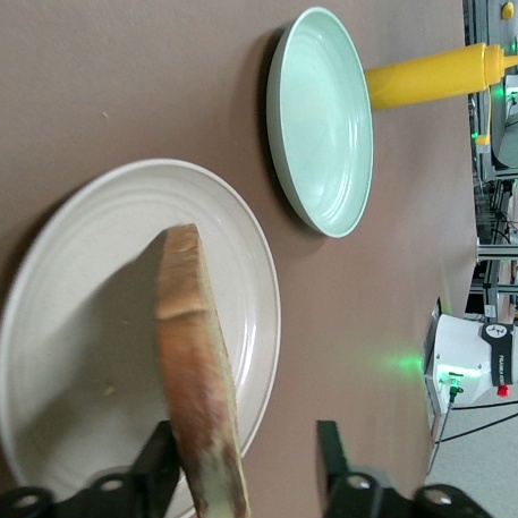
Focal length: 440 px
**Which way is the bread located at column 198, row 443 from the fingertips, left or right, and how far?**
12 mm left.

